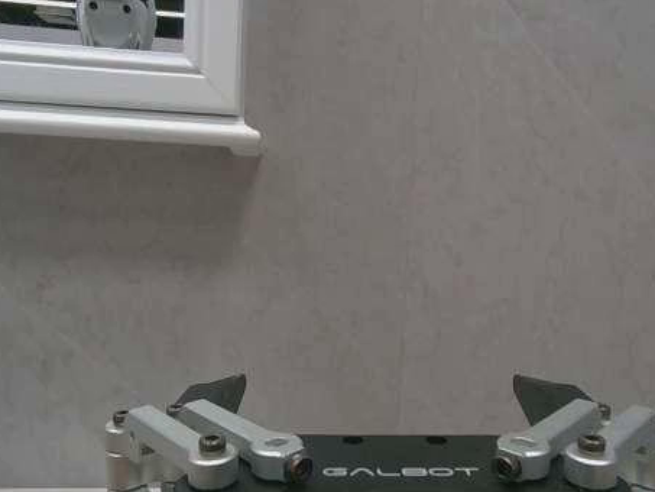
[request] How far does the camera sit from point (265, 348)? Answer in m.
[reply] 0.622 metres
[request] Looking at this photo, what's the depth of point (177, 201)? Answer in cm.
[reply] 59.4 centimetres
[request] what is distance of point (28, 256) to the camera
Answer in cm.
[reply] 58.7 centimetres
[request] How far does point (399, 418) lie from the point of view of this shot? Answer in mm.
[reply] 652 millimetres
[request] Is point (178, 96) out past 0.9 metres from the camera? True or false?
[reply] false
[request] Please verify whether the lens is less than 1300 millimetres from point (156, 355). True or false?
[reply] true
